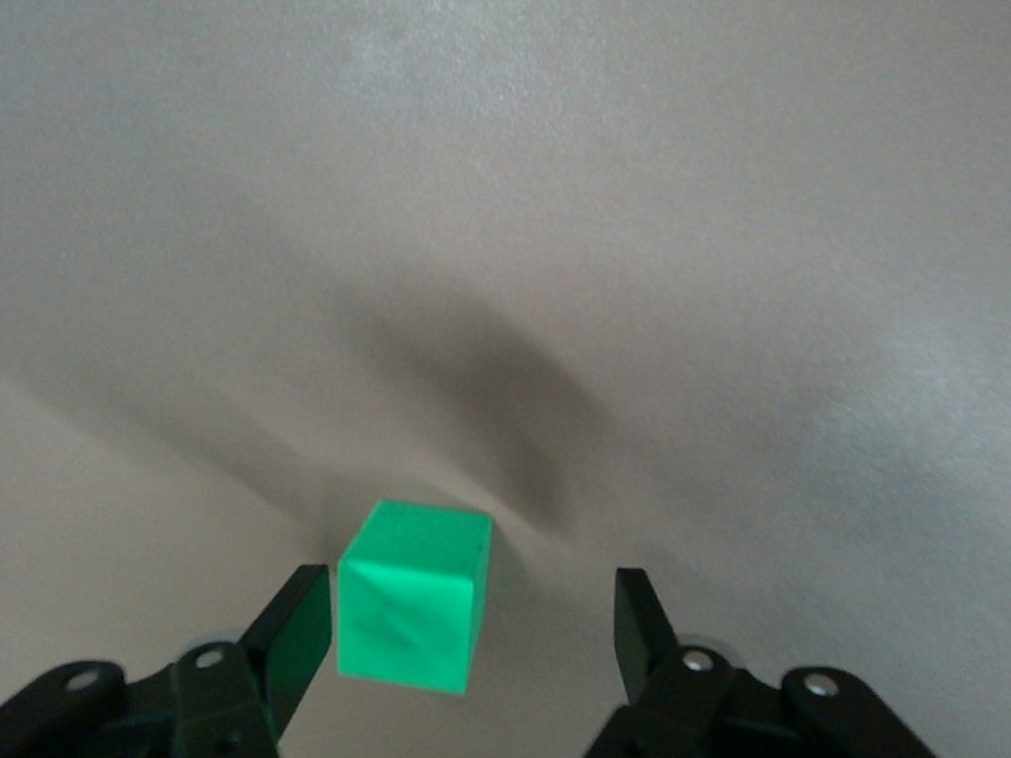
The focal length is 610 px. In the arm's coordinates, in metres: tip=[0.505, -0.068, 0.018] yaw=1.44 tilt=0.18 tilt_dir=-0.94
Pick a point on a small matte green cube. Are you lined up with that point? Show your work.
Small matte green cube: at (416, 596)
Going straight down, the gripper lands at: (471, 617)
Offset right in the picture ≈ -0.008 m
Offset up in the picture ≈ 0.018 m
Picture right, in the arm's axes = (cos(yaw), sin(yaw)) = (cos(1.44), sin(1.44)) = (0.130, 0.991)
Picture up, in the arm's axes = (-sin(yaw), cos(yaw)) = (-0.991, 0.130)
Move = offset right * picture right + offset up * picture up = -0.008 * (0.130, 0.991) + 0.018 * (-0.991, 0.130) = (-0.019, -0.006) m
Goal = tip + move = (0.505, -0.068) + (-0.019, -0.006) = (0.486, -0.074) m
Length of the move = sqrt((-0.019)^2 + (-0.006)^2) = 0.01992 m
Lined up (within 0.02 m)? 0.01992 < 0.02, so yes
